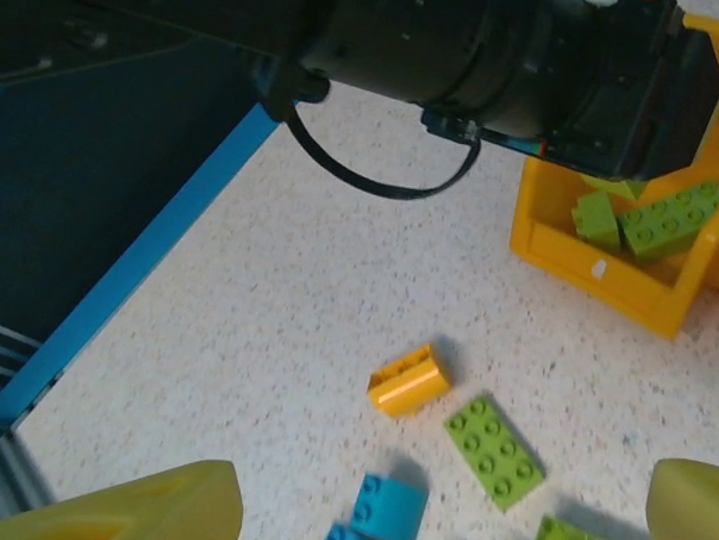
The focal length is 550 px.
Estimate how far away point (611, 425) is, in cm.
31.6
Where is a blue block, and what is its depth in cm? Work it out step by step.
Location: (390, 508)
Edges: (357, 501), (420, 519)
Apparent span = √((420 − 357)² + (519 − 501)²) = 66 px
True span ≈ 4.0 cm
Depth = focal length × true span / apparent span = 550 × 4.0 / 66 = 33.3 cm
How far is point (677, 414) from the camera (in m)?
0.306
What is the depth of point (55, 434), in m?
0.477
